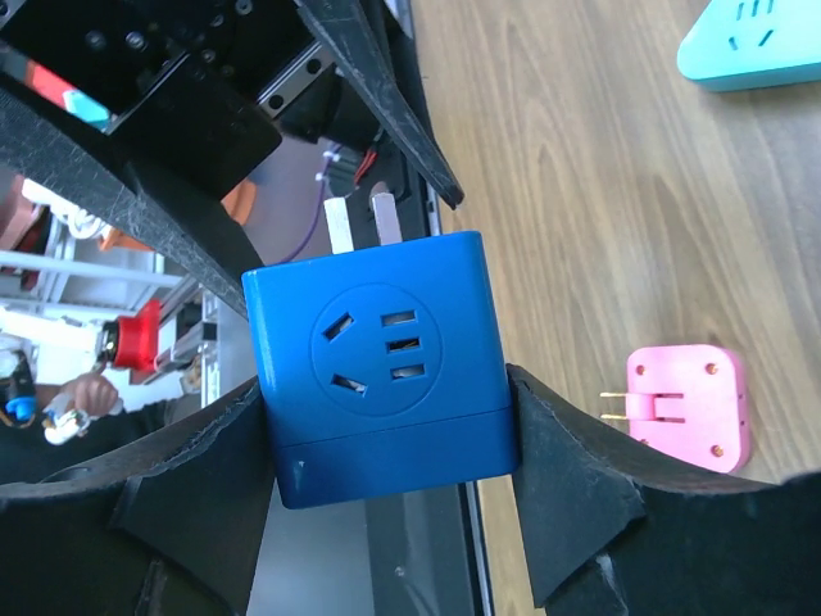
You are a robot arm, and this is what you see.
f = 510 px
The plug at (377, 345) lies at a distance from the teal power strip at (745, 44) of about 9.6 in.
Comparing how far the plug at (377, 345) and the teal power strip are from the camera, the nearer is the plug.
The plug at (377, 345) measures 2.3 in across.
